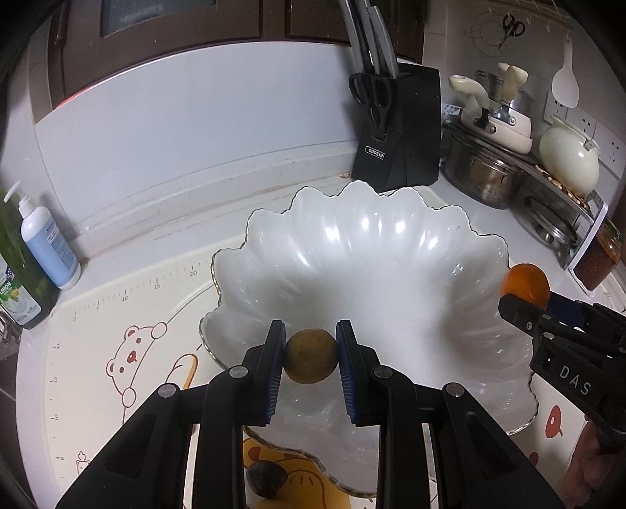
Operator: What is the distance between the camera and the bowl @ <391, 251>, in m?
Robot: Somewhere near 0.265 metres.
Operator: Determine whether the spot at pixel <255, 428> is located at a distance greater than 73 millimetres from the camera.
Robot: yes
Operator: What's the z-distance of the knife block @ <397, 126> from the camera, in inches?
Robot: The knife block @ <397, 126> sits about 11.7 inches away.
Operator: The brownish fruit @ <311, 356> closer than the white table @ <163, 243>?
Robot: yes
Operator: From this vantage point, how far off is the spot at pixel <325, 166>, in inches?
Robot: 16.2 inches, roughly.
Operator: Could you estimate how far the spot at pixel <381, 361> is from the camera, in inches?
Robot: Somewhere near 7.3 inches.
